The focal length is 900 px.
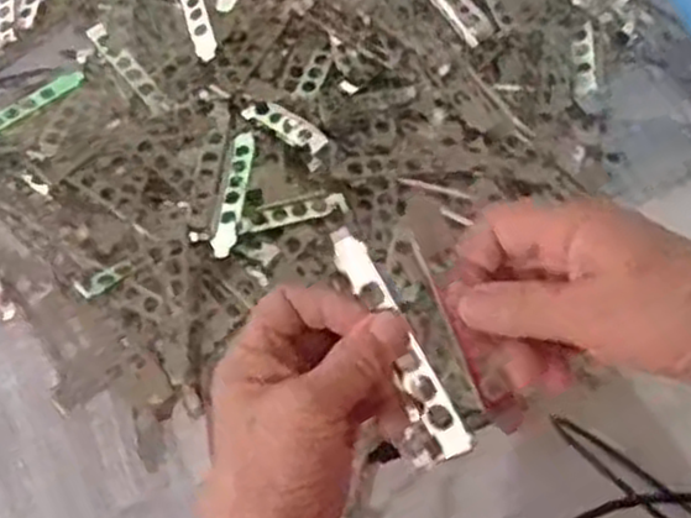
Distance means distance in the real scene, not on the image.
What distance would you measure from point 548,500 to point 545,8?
1.427 feet

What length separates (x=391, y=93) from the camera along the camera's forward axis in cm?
75.5

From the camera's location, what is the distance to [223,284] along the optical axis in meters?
0.668

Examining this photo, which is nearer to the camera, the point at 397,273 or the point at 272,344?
the point at 272,344

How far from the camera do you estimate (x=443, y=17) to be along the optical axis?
0.792 meters

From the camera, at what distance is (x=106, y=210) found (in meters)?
0.689

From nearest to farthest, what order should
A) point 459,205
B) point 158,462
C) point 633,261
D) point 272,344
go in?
point 633,261
point 272,344
point 158,462
point 459,205

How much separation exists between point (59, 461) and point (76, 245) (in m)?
0.164

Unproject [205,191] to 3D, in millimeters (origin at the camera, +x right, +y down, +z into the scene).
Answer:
(-109, -53, 694)

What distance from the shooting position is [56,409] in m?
0.645

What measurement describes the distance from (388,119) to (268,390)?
39.4 cm

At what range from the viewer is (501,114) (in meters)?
0.767

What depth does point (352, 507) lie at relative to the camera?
65.1 centimetres

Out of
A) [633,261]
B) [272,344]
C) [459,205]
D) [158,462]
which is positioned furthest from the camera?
[459,205]

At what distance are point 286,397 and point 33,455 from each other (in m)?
0.320

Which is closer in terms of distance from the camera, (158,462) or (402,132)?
(158,462)

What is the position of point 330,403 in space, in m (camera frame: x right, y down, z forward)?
(-0.007, 0.064, 0.400)

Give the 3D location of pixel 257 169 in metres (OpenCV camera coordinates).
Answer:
(-0.070, -0.070, 0.709)

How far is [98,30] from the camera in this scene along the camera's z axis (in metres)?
0.757

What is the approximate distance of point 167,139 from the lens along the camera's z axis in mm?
715

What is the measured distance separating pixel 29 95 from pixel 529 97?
42.7cm

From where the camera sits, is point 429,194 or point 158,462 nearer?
point 158,462

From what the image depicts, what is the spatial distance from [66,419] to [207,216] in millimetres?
183
